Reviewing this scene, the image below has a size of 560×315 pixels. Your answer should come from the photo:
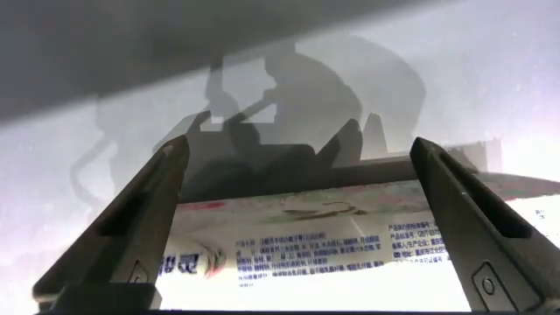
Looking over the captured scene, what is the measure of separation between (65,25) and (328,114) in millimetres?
154

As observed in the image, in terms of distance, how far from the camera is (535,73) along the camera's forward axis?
163 millimetres

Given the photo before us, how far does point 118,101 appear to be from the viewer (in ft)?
0.528

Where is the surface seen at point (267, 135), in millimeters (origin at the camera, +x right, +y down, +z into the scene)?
(-6, -15, 162)

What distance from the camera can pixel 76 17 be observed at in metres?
0.160

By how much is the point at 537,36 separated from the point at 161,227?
0.717ft

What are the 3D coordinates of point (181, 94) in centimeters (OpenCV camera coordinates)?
(-5.4, -3.8, 16.1)

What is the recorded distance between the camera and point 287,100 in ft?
0.531

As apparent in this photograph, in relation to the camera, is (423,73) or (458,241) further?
(423,73)

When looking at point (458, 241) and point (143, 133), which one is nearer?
point (458, 241)

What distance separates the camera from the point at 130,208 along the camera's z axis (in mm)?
88

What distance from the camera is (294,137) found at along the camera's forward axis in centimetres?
16.3

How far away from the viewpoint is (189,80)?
0.528ft

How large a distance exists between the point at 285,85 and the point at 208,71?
0.143 feet

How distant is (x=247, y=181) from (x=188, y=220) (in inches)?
1.58

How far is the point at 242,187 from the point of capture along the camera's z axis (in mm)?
165

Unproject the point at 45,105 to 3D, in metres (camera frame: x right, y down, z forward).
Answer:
(-0.129, -0.032, 0.160)

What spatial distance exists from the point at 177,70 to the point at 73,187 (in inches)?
3.43

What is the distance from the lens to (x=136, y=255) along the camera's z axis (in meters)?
0.080

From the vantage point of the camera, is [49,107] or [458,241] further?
[49,107]

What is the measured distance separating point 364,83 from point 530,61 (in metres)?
0.096
